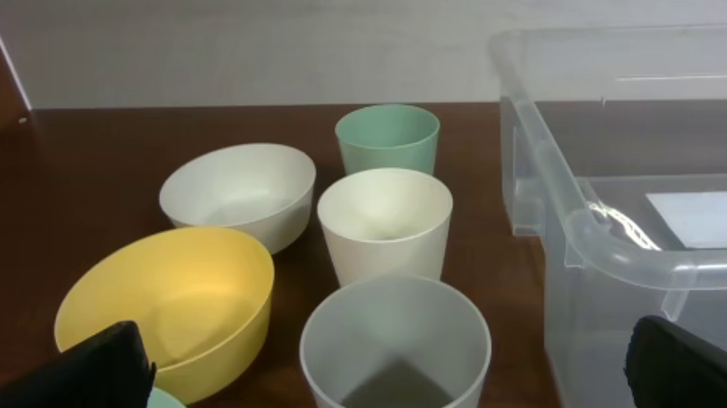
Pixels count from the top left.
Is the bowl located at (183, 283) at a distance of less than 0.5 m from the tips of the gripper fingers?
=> yes
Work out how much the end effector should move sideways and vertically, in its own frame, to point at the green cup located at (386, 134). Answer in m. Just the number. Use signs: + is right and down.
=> -0.007, 0.083
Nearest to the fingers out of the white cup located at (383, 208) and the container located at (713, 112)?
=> white cup
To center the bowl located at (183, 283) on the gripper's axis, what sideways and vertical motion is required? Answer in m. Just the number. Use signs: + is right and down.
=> -0.144, 0.148
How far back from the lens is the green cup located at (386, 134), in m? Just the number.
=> 0.410
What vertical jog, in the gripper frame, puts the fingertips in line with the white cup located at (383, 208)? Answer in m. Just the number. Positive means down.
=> 0.097
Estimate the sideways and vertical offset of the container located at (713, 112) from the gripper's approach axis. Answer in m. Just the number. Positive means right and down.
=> 0.262, 0.067
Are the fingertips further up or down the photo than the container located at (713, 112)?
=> down
